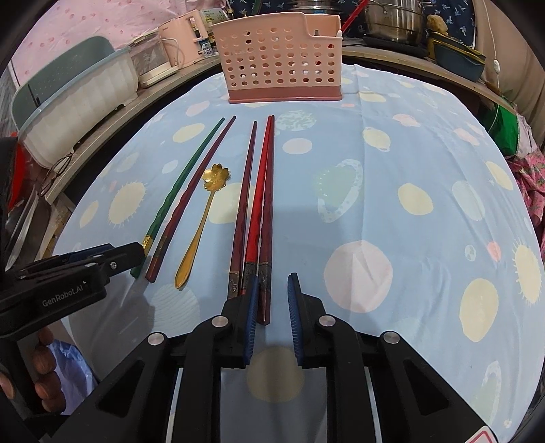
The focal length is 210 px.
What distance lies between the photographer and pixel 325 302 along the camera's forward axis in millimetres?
119

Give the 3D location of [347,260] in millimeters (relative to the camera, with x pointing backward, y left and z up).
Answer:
(-132, -48, -20)

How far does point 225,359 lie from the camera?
0.064 meters

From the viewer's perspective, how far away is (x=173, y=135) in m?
0.277

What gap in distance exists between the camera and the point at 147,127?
0.334 meters

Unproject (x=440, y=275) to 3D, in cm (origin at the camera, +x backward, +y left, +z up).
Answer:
(-11.0, -11.5, -3.2)

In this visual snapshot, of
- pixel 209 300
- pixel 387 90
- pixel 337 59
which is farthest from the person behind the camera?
pixel 387 90

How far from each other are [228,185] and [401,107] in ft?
0.924

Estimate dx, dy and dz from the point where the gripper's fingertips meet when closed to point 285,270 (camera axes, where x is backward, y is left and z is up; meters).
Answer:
(-0.006, -0.006, 0.010)

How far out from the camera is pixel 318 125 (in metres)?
0.223

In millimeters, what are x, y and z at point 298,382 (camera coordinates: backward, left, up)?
(-95, -14, -86)

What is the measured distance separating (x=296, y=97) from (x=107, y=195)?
12.47 inches

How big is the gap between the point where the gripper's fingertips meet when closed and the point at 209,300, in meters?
0.045

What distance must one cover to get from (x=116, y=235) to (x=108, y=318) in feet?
0.300

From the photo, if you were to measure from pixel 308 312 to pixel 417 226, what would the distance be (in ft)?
0.369

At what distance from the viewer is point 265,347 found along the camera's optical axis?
0.110 meters

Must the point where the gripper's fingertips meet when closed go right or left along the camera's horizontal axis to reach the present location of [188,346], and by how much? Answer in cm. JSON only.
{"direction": "left", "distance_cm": 3.1}

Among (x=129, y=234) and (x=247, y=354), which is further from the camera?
(x=129, y=234)

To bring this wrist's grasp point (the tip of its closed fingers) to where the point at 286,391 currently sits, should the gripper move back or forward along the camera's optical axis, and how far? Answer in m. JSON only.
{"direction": "back", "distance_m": 0.036}

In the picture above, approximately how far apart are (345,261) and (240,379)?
99 millimetres

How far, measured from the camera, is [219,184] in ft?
0.611

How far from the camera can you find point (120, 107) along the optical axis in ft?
1.380

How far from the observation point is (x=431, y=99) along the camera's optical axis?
0.865 feet

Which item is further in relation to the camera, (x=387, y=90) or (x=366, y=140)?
(x=387, y=90)

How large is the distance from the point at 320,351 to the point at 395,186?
0.150m

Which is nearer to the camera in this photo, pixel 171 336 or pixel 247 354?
pixel 247 354

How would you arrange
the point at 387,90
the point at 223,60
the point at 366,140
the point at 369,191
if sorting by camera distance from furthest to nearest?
the point at 387,90 → the point at 223,60 → the point at 366,140 → the point at 369,191
